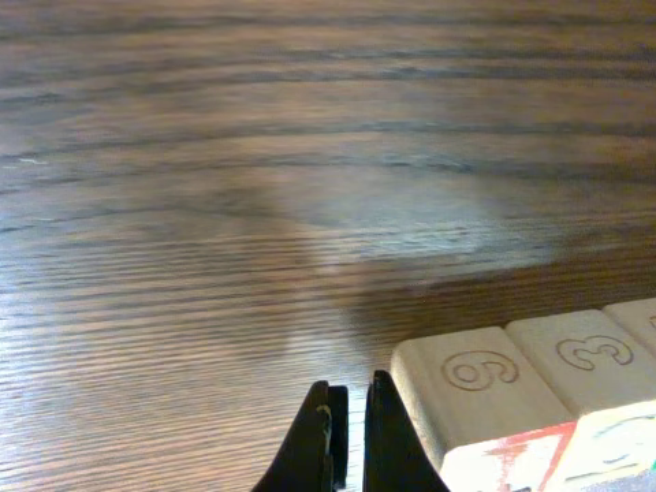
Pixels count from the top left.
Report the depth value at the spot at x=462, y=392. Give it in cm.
Approximately 9.5cm.
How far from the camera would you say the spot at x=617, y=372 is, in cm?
Around 9.9cm.
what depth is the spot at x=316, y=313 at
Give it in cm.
That's 9.8cm.
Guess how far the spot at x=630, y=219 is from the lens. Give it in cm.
Depth: 10.4cm.
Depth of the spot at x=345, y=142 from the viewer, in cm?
It's about 8.0cm away.
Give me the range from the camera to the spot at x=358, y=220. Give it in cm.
8.9cm.
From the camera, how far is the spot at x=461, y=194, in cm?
The depth is 9.1cm.
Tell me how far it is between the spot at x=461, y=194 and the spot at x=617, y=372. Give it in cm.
Roughly 5.6cm.
